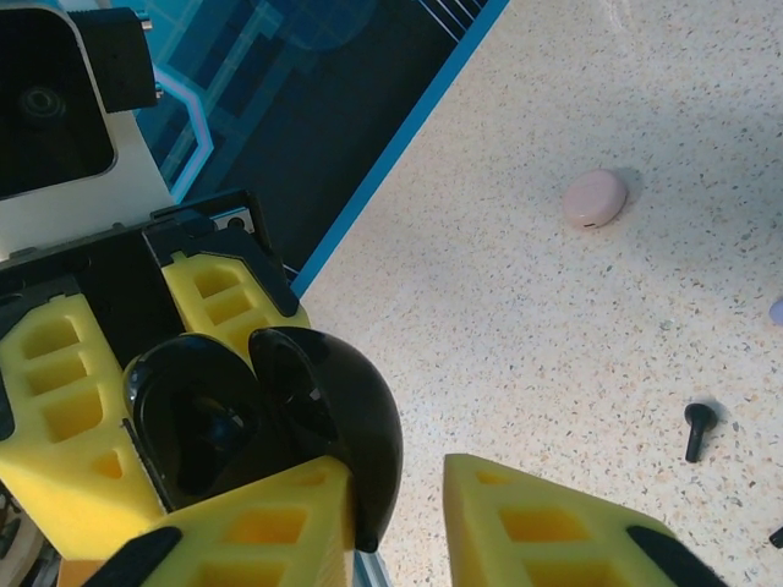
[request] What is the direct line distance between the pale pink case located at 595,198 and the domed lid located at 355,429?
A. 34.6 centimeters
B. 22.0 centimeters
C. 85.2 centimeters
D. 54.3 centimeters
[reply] A. 34.6 centimeters
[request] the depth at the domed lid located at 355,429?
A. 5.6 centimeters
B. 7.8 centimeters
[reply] B. 7.8 centimeters
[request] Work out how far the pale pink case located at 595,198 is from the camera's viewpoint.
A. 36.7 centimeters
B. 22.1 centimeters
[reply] A. 36.7 centimeters
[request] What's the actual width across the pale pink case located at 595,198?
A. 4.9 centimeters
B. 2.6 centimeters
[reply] A. 4.9 centimeters
